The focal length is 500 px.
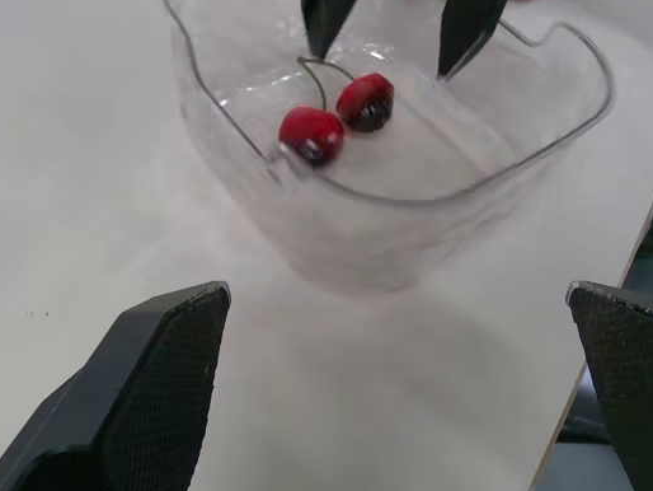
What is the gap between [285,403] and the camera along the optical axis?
0.569 ft

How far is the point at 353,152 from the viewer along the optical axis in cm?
25.2

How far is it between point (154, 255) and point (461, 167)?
155 mm

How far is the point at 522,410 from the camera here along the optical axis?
187 mm

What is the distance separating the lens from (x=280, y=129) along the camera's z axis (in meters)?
0.244

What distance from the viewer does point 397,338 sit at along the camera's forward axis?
19.6 cm

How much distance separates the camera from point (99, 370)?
0.064 metres

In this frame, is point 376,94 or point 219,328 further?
point 376,94

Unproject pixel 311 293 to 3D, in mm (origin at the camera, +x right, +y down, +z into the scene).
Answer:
(-6, 19, 203)

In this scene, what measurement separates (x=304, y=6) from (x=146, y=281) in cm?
12.3

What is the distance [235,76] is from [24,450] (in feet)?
0.767

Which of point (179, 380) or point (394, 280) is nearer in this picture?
point (179, 380)

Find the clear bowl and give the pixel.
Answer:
(366,243)

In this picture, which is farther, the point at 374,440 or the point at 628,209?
the point at 628,209

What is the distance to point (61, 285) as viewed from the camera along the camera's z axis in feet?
0.626

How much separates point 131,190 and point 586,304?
0.186 meters

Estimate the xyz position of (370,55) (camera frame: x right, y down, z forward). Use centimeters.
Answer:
(2.6, -11.1, 29.5)

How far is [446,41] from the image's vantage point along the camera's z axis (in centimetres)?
23.1
